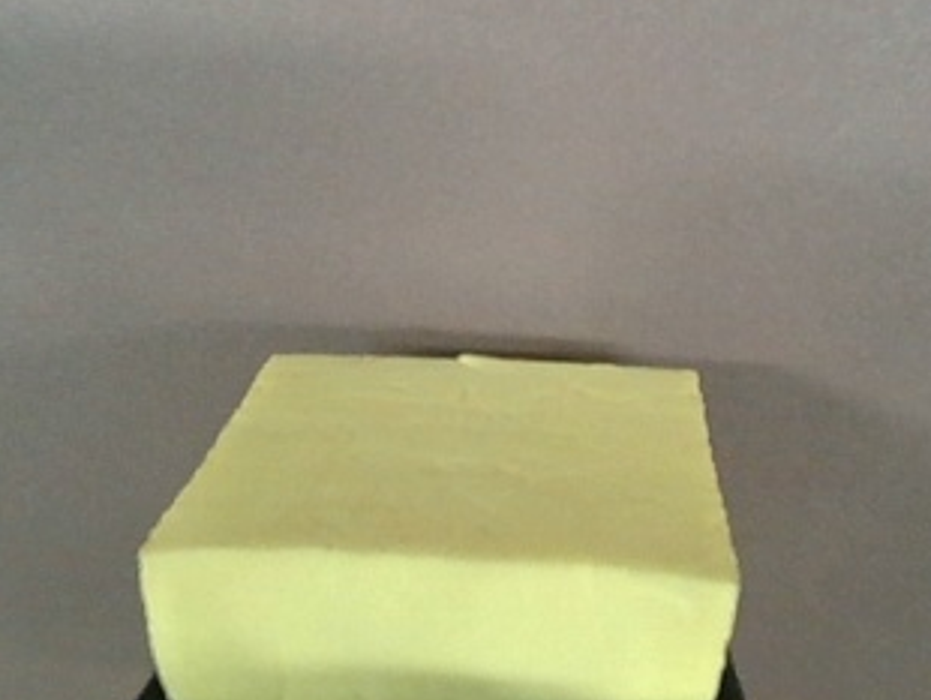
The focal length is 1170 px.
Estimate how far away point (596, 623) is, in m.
0.12
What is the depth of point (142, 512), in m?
0.21
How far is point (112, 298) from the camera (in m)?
0.20
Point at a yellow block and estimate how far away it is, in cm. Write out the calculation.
Location: (442, 584)
Edges: (157, 666), (719, 666)
Apparent span = 719 − 157 = 562 px
True span ≈ 5.9 cm
Depth = focal length × true span ÷ apparent span = 1170 × 5.9 ÷ 562 = 12.3 cm
